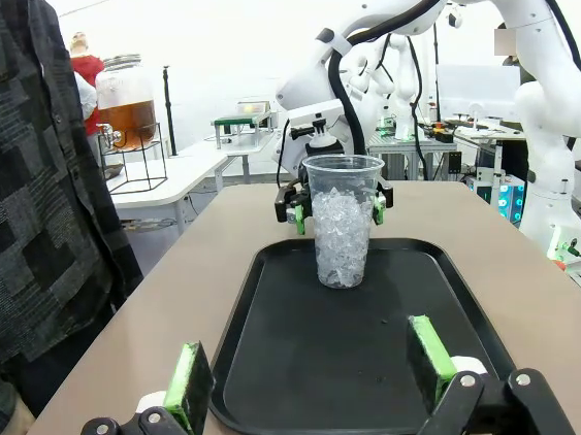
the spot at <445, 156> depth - 2.374 meters
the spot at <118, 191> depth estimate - 0.978 meters
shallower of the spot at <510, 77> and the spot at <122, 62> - the spot at <122, 62>
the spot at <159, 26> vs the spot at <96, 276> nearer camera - the spot at <96, 276>
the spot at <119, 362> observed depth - 0.329 meters
